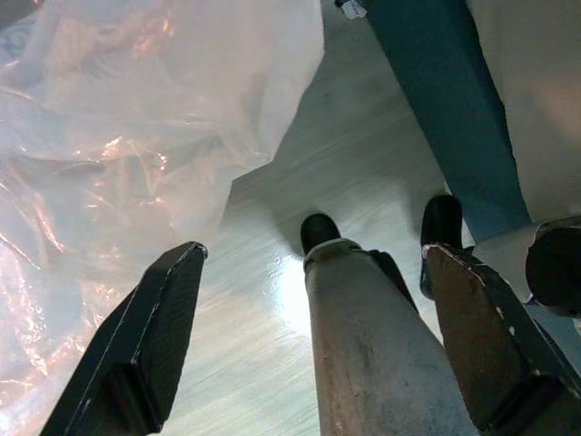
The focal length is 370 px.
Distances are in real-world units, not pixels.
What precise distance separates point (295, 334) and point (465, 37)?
1.715 ft

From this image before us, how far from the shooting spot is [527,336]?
0.071 metres

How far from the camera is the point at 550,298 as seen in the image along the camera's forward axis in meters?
0.339

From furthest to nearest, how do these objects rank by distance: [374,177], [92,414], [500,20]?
[374,177] → [500,20] → [92,414]

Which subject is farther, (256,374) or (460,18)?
(256,374)

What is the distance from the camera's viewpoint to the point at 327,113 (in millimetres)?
623

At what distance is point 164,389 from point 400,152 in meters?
0.616

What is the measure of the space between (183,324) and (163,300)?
0.014 meters

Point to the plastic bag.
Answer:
(117, 136)

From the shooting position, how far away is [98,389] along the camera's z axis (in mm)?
63

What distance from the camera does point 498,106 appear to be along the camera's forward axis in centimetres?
44.0

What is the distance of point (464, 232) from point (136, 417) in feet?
2.319

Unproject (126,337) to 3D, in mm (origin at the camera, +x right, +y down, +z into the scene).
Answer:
(-32, 23, 70)

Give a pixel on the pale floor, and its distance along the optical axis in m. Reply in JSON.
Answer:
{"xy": [271, 299], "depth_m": 0.656}

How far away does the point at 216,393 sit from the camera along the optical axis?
0.671 meters

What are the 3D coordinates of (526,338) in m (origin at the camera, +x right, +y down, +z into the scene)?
(0.045, 0.023, 0.071)

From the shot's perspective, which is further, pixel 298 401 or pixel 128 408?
pixel 298 401

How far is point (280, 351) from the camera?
670 mm

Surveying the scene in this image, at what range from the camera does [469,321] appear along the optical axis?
0.086 meters
